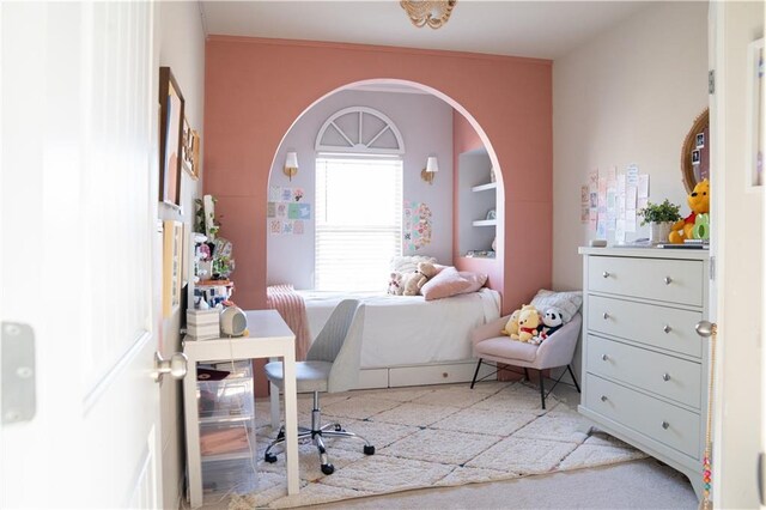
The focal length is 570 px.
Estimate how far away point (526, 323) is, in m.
4.172
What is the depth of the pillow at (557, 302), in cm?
416.8
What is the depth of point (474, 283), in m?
4.852
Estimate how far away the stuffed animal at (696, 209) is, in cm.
289.6
